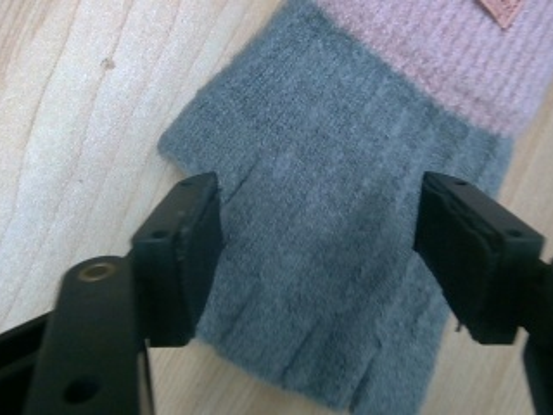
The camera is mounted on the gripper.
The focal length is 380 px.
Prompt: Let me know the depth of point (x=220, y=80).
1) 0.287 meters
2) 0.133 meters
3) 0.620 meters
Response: 2

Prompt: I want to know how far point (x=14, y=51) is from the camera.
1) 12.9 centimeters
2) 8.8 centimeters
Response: 1

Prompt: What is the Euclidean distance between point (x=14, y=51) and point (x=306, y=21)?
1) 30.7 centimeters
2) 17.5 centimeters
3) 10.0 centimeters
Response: 3

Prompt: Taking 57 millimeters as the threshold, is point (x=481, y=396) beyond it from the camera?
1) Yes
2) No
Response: 1

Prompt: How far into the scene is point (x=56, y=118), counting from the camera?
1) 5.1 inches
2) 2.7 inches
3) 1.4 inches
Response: 1

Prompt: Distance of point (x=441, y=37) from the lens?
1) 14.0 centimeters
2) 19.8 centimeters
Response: 1

